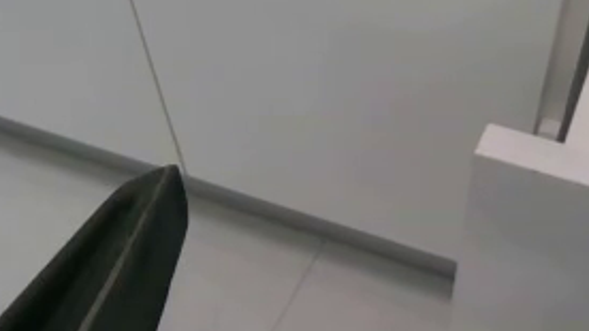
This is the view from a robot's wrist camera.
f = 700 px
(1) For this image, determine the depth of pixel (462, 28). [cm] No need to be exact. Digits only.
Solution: 49
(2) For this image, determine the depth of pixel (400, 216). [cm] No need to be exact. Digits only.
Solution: 67
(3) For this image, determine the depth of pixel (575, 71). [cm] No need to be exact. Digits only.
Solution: 47
